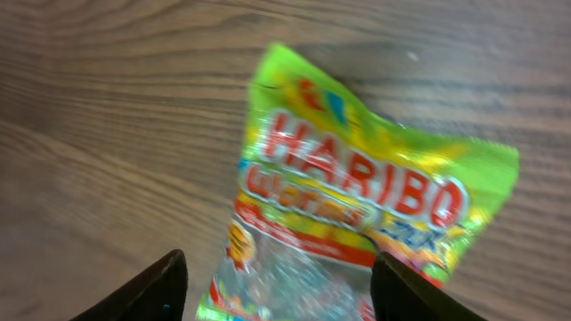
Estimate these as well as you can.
What's the front-to-back distance from the surface at 143,31 to the surface at 5,293, relative to the camera?
79mm
Which one is farther, camera-wise: the surface at 476,92 or the surface at 230,97?
the surface at 230,97
what depth is the surface at 15,83 at
241mm
please estimate depth for the surface at 494,10
153mm
Estimate depth: the surface at 451,304.
62mm
Taking depth into account, what's the distance between the surface at 5,293 and the surface at 230,97?
302mm
How long would a straight line from the surface at 494,10 to the surface at 143,31 be?
210mm
